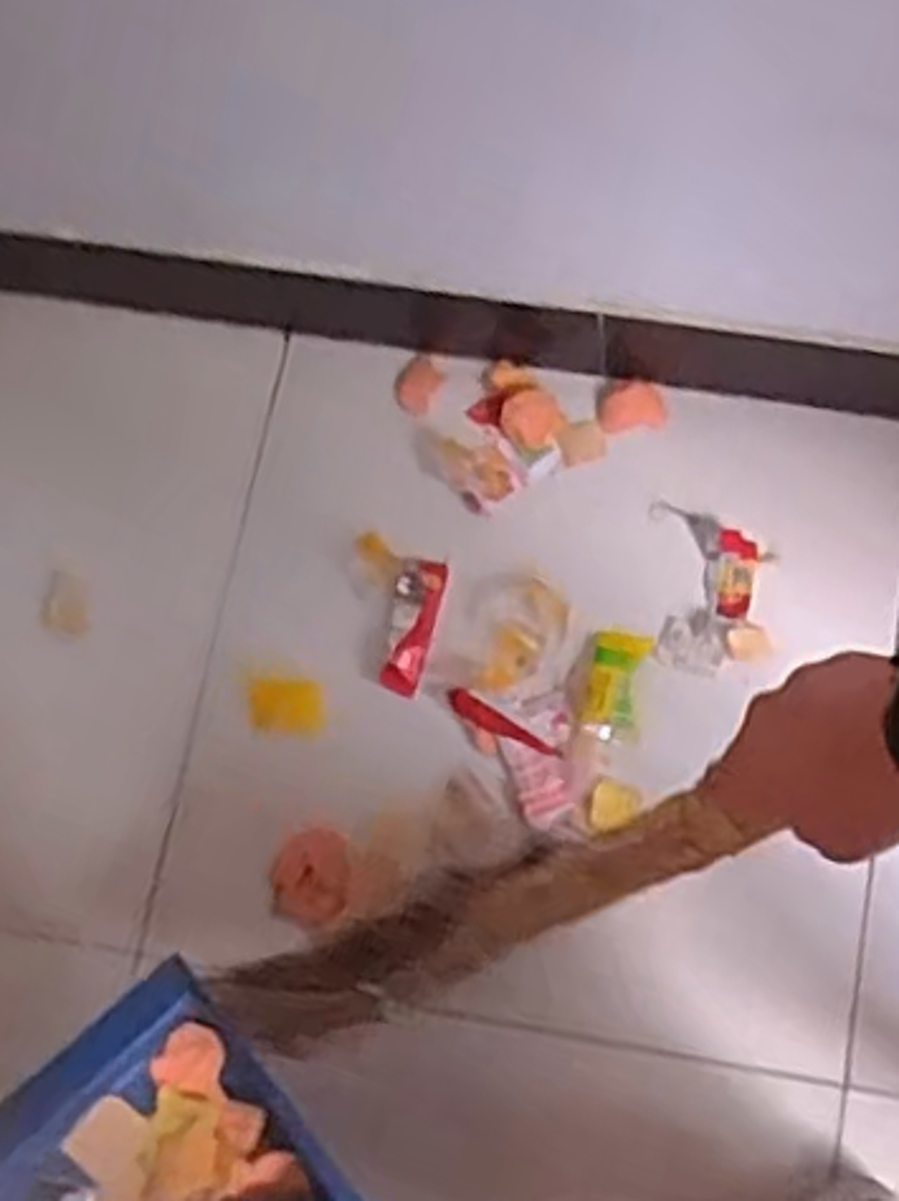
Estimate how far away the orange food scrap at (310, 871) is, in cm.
123.8
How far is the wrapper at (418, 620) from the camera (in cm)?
129.4
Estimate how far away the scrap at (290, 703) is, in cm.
127.6
